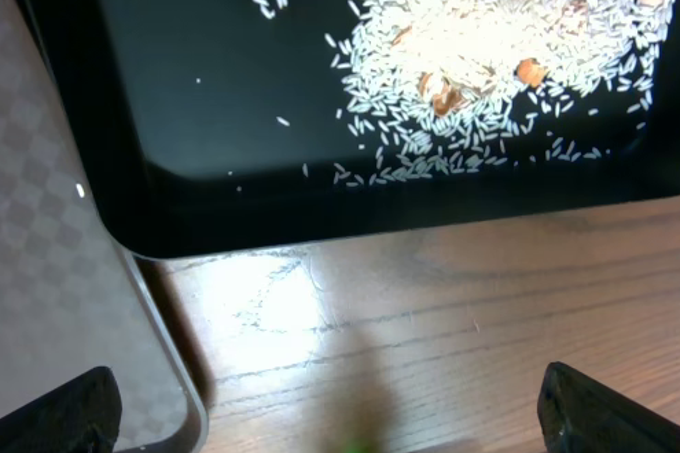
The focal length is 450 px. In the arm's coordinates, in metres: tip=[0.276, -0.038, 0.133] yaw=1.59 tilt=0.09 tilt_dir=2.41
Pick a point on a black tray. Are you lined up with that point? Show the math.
Black tray: pixel (169, 131)
Spot straight below the gripper: (305, 230)
Gap right in the picture ≈ -0.063 m
Gap up in the picture ≈ 0.040 m
Picture right, in the arm's axes = (cos(yaw), sin(yaw)) = (cos(1.59), sin(1.59)) = (-0.019, 1.000)
Picture up, in the arm's axes = (-sin(yaw), cos(yaw)) = (-1.000, -0.019)
Move = gap right * picture right + gap up * picture up = -0.063 * (-0.019, 1.000) + 0.040 * (-1.000, -0.019) = (-0.039, -0.064) m
Goal = tip + move = (0.276, -0.038) + (-0.039, -0.064) = (0.237, -0.102) m
Length of the move = sqrt((-0.039)^2 + (-0.064)^2) = 0.075 m
Lined up (within 0.02 m)? 0.075 >= 0.02, so no
